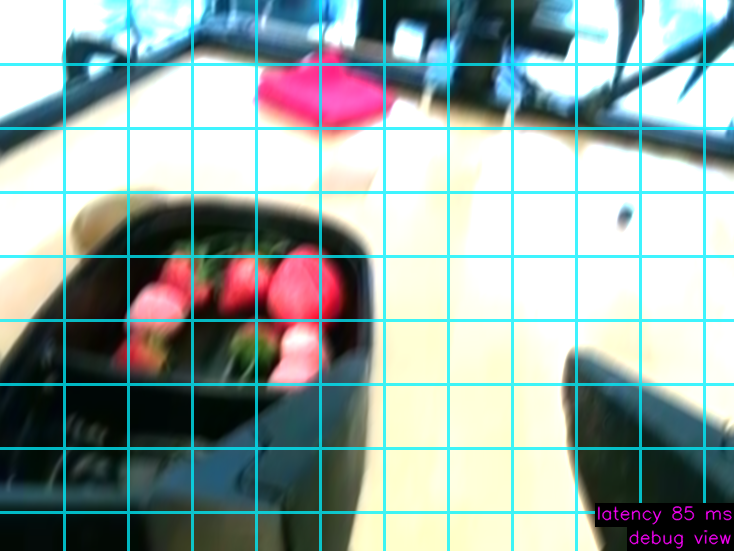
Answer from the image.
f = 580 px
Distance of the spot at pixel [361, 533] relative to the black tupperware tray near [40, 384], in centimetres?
I'd say 16.2 cm.
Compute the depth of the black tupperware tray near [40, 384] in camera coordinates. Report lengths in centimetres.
I'd say 27.4 cm.
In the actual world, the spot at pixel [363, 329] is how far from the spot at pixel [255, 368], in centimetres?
It comes to 6.2 cm.
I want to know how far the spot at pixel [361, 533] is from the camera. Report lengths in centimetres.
26.4 cm, roughly.
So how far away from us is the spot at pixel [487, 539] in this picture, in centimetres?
Maybe 26.7 cm.
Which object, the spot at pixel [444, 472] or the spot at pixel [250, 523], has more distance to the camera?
The spot at pixel [444, 472] sits farther back.
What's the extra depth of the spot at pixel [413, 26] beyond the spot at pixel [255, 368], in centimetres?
70.5 cm more distance.
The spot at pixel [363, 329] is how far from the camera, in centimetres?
31.2 cm from the camera.
